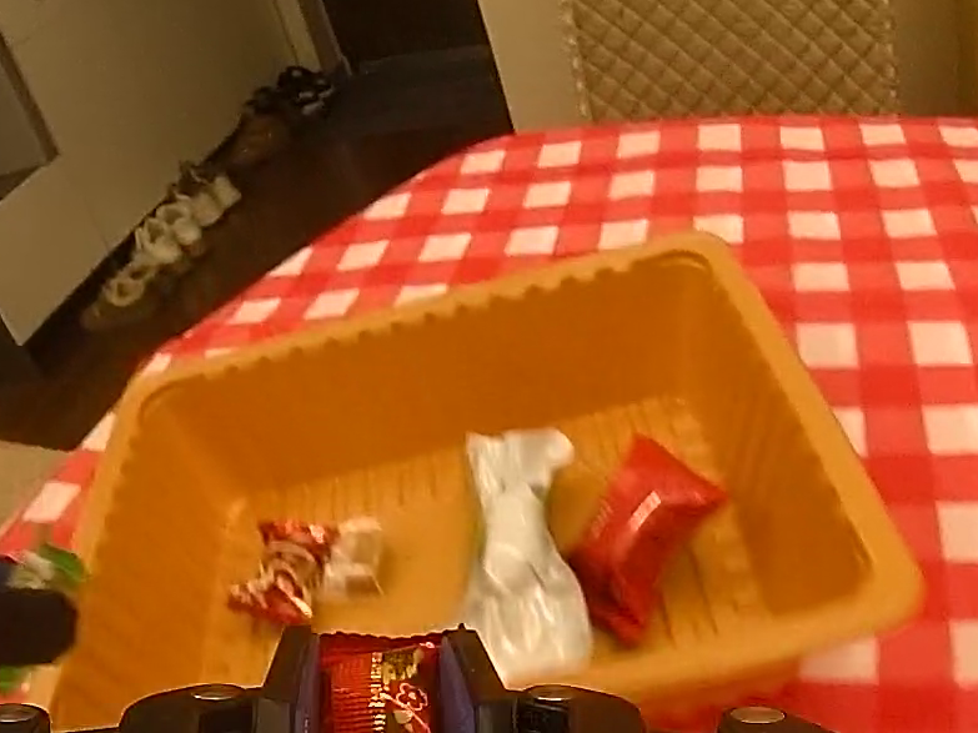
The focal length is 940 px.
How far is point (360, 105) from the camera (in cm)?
294.9
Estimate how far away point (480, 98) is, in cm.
271.2
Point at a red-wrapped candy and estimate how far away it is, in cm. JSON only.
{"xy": [389, 727], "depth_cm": 12.3}
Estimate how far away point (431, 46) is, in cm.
307.9
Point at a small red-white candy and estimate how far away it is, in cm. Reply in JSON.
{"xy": [285, 571], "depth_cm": 37.3}
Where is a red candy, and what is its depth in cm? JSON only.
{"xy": [638, 527], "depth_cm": 30.9}
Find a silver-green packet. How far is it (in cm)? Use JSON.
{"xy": [520, 552], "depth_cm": 33.1}
